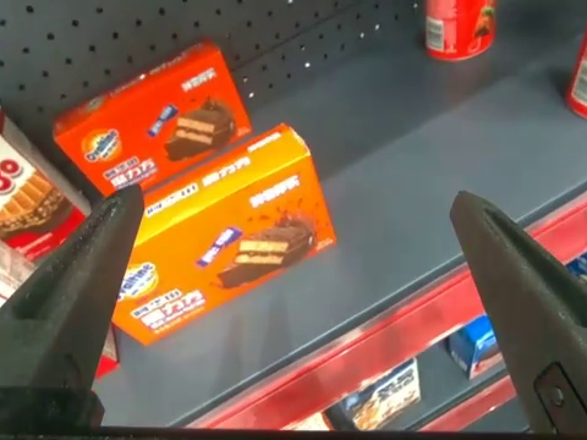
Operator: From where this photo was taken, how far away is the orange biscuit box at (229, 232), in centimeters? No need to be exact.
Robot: 27
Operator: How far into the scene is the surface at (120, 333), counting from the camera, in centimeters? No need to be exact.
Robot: 32
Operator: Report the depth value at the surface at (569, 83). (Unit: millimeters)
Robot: 375
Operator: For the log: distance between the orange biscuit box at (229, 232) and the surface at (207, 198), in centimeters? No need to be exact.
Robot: 3
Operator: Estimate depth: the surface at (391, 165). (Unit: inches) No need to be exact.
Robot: 14
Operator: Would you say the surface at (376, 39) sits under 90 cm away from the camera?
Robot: Yes
